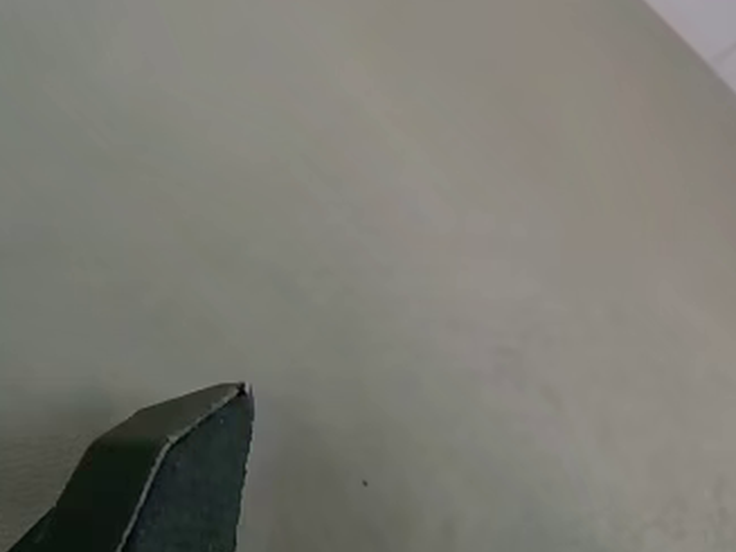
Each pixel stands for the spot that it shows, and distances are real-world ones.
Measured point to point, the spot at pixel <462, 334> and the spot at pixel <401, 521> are 6.0 cm apart.
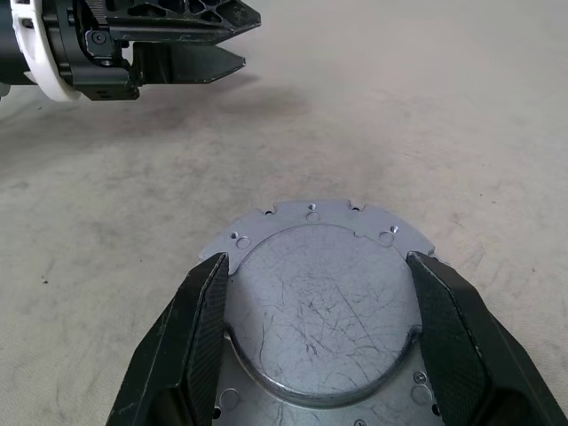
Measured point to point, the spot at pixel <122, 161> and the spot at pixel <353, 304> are 17.9 cm apart.
